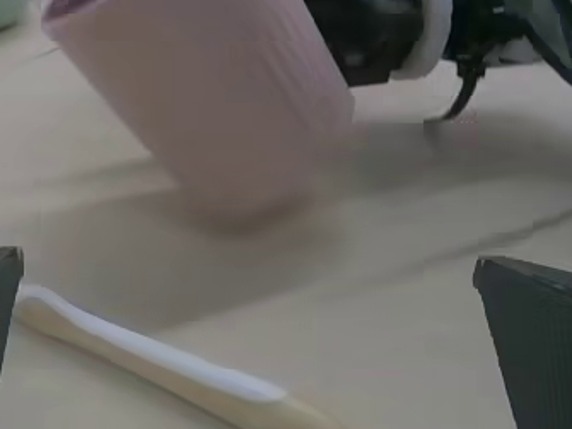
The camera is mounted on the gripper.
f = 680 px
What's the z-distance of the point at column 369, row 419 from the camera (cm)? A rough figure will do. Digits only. 20
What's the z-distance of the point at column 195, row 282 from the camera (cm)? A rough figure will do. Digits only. 24
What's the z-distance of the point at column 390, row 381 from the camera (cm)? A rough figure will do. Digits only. 21
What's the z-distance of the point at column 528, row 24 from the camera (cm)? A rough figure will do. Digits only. 32
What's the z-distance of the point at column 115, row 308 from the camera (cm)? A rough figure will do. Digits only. 23
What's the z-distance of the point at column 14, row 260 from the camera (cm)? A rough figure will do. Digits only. 9
